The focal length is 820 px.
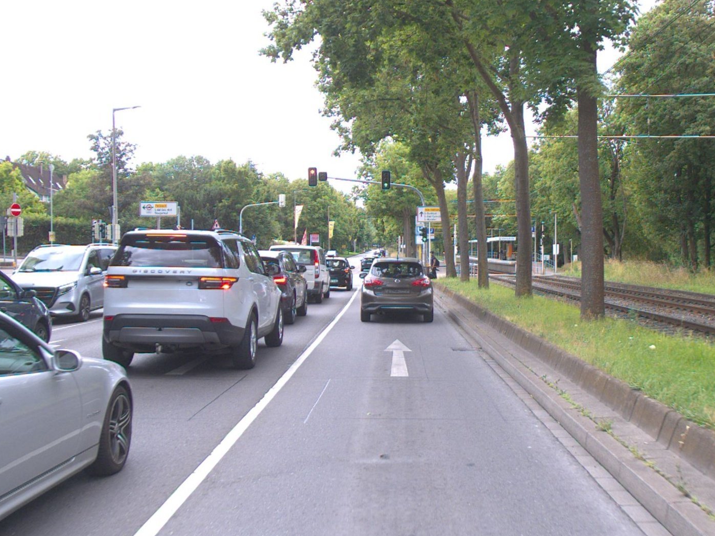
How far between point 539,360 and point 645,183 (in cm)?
3399

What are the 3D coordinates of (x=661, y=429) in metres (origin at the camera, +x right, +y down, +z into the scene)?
(2.37, 1.20, 6.29)

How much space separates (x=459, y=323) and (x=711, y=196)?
86.9 ft

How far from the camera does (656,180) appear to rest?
1666 inches

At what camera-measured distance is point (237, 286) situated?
1094 cm

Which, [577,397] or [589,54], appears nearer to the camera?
[577,397]

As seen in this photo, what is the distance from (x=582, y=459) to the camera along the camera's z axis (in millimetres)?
6273

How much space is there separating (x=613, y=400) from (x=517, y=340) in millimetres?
5992

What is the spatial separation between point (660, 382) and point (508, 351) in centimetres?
545

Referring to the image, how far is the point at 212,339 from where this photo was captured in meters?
10.6

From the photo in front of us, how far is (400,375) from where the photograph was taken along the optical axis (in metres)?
10.8

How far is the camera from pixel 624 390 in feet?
24.6

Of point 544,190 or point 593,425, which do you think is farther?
point 544,190

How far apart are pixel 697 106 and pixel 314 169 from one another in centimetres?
2142

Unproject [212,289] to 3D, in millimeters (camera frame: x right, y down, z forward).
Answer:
(-1836, 255, 10665)

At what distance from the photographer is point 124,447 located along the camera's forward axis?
606 centimetres

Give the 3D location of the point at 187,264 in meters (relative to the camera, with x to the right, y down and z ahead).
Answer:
(-2.15, -0.04, 10.64)

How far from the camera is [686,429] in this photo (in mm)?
5896

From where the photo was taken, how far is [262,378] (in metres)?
10.6

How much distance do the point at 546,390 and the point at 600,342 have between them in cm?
151

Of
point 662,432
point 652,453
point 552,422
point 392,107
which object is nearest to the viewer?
point 652,453

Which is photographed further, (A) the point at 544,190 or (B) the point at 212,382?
(A) the point at 544,190

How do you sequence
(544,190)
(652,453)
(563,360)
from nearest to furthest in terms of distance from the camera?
(652,453) < (563,360) < (544,190)
